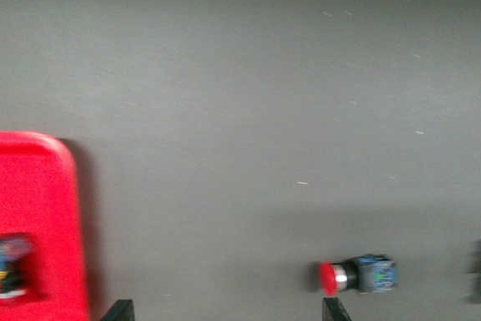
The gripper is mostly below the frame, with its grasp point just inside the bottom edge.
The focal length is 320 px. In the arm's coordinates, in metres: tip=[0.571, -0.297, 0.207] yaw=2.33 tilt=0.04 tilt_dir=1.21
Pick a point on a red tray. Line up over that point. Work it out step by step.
Red tray: pixel (28, 170)
Where the gripper would land: (238, 228)
Gap right in the image ≈ -0.234 m
Gap up in the image ≈ 0.075 m
Image right, in the arm's axes = (cos(yaw), sin(yaw)) = (cos(2.33), sin(2.33)) = (-0.688, 0.725)
Image up, in the arm's axes = (-sin(yaw), cos(yaw)) = (-0.725, -0.688)
Move = gap right · image right + gap up · image up = -0.234 · (-0.688, 0.725) + 0.075 · (-0.725, -0.688) = (0.107, -0.221) m
Goal = tip + move = (0.571, -0.297) + (0.107, -0.221) = (0.678, -0.518) m
Length of the move = √(0.107² + (-0.221)²) = 0.246 m
Lined up before the move (within 0.02 m)? 0.246 ≥ 0.02, so no
